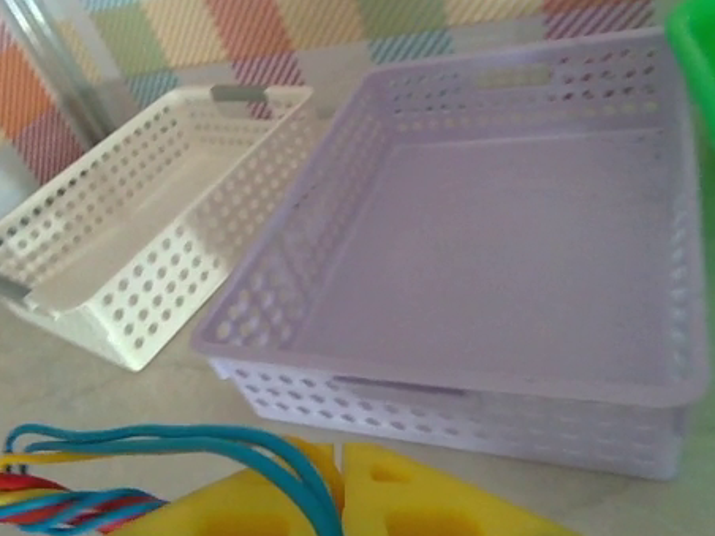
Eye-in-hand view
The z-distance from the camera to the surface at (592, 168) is 490mm.
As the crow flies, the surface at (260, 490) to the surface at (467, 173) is 481mm.
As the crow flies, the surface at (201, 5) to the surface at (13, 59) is 272mm.
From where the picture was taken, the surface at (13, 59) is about 744mm away.
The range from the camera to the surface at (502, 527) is 68mm.
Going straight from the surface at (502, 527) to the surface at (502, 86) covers 502mm.
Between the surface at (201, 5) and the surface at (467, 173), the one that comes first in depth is the surface at (467, 173).
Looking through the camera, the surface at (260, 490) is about 76mm away.
